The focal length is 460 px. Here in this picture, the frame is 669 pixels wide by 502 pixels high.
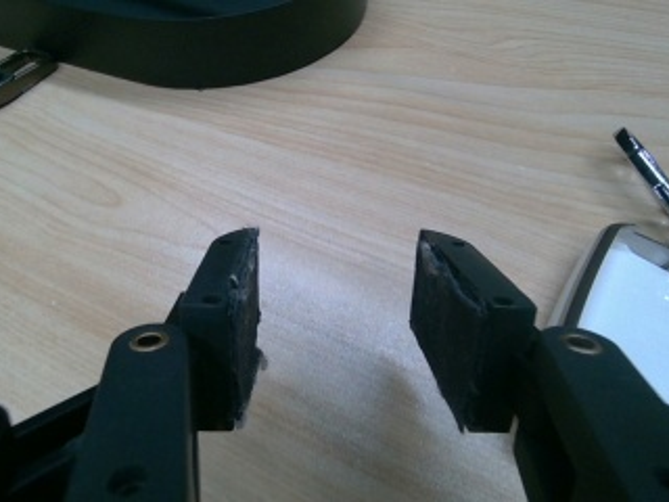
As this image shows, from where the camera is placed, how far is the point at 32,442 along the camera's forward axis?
2.27 inches

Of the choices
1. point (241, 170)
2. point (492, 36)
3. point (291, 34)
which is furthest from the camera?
point (492, 36)

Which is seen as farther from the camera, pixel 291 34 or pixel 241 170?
pixel 291 34

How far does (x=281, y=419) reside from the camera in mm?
111

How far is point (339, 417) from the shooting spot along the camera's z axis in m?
0.112

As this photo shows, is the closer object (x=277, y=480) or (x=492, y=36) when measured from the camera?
(x=277, y=480)

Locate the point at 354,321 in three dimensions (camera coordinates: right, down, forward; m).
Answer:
(0.005, 0.019, 0.127)

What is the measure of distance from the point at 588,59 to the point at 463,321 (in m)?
0.182

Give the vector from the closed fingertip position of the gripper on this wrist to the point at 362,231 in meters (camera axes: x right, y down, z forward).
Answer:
(0.009, -0.013, 0.034)

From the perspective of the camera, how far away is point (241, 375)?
7.7 cm

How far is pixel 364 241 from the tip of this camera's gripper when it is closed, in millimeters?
34

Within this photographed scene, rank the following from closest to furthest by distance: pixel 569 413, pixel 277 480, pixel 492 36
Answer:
pixel 569 413, pixel 277 480, pixel 492 36

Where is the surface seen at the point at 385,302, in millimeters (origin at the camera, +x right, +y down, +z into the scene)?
(14, 15, 131)

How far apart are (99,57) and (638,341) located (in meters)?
0.220

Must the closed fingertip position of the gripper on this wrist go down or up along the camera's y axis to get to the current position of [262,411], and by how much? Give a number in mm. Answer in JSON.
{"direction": "down", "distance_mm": 33}

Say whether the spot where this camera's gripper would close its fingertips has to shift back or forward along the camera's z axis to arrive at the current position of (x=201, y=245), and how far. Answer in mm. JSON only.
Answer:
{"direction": "forward", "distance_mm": 29}

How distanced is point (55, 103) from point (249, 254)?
15.5 centimetres

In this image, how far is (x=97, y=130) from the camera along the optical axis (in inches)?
6.90

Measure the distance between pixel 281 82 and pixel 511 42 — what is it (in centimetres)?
10.7

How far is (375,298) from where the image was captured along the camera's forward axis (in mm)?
132

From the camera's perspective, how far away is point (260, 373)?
4.63 inches

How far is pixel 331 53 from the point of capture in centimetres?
20.8

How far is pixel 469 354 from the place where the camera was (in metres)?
0.076

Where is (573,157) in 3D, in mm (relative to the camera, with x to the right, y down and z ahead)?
(85, -33, 168)

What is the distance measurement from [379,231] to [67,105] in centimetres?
14.4
